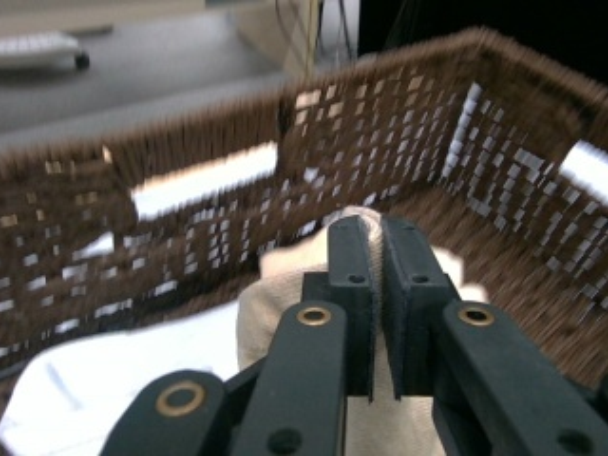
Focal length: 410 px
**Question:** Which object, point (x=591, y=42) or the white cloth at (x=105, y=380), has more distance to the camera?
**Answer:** point (x=591, y=42)

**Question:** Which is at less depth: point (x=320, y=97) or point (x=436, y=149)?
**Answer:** point (x=320, y=97)

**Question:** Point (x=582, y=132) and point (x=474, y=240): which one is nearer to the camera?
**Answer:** point (x=582, y=132)

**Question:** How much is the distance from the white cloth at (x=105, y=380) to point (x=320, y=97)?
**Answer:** 17.7 cm

